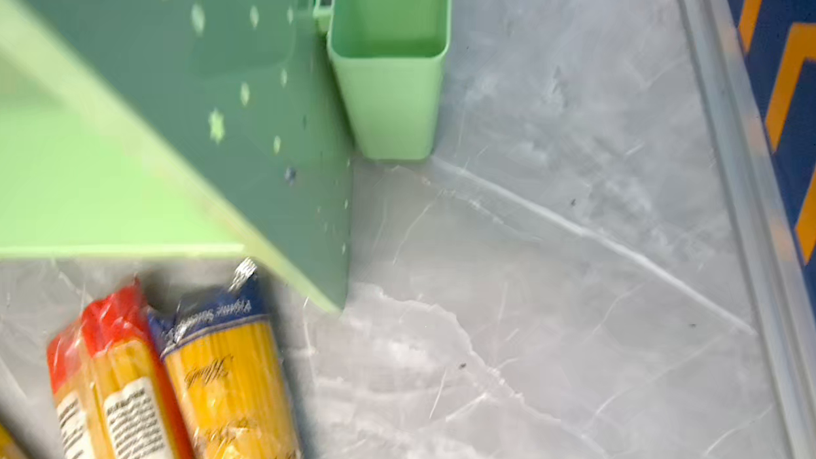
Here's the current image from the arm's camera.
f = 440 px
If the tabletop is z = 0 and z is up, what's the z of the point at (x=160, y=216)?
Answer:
12.6 cm
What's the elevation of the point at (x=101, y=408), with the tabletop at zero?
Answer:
3.4 cm
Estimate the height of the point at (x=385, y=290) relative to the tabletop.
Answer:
0.0 cm
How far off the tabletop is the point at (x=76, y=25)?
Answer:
22.9 cm
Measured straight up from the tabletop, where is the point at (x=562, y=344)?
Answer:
0.0 cm
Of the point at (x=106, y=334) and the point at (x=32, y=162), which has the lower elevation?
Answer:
The point at (x=106, y=334)
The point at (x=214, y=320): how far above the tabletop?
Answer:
3.3 cm
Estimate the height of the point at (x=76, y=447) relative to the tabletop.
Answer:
2.9 cm
